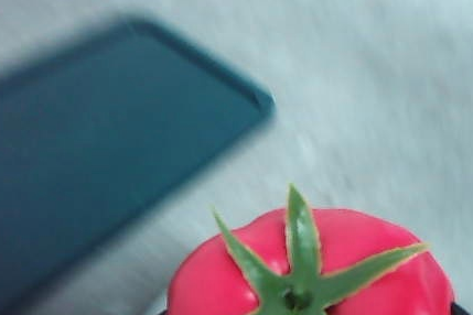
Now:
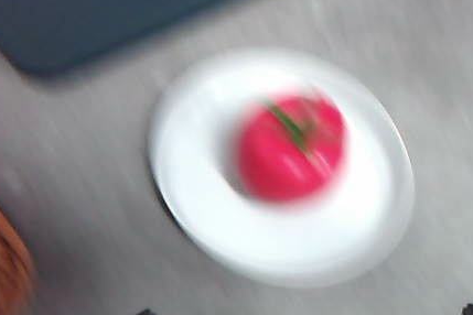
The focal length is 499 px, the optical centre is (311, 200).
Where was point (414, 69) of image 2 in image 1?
[443, 211]
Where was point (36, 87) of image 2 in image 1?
out of view
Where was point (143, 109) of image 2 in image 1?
out of view
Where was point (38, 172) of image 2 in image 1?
out of view
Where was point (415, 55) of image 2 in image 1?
[440, 192]
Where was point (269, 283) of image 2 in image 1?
out of view
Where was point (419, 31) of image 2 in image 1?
[437, 159]
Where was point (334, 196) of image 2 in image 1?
out of view
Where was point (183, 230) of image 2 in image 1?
out of view
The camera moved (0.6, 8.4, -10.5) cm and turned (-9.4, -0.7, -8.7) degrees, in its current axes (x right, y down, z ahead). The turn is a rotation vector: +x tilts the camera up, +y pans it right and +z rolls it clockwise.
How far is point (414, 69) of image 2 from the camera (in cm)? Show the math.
In image 1: (443, 211)
Lens distortion: small
With the camera's turn undone = (443, 211) rotated by (9.4, 0.7, 8.7) degrees = (453, 150)
Disparity in y = 150 - 69 = 81 px
Pixels from centre = 150 - 200 = -50 px
Depth = (focal length * move down - pixels from centre * move ahead) / disparity = (499 * 8.4 - (-50) * (-10.5)) / 81 = (4191.6 - 525) / 81 = 3666.6 / 81 = 45.3 cm
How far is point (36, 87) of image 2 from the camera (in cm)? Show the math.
In image 1: out of view, so can't triangulate
Depth by eye: about 34.8 cm
